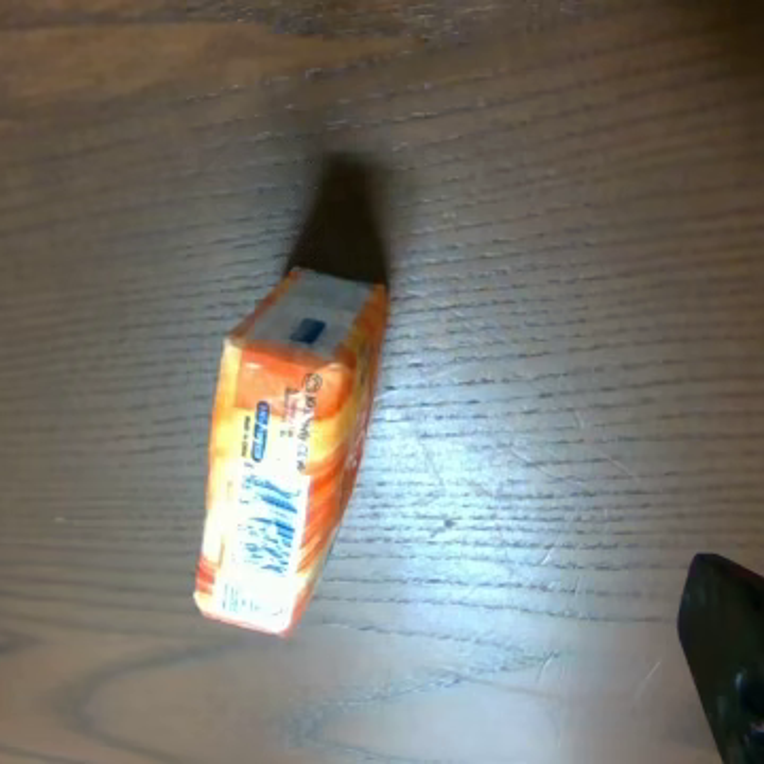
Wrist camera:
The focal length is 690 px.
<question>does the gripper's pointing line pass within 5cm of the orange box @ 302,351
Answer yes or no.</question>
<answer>Yes.</answer>
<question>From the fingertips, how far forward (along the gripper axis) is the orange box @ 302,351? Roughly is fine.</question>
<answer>2in.</answer>
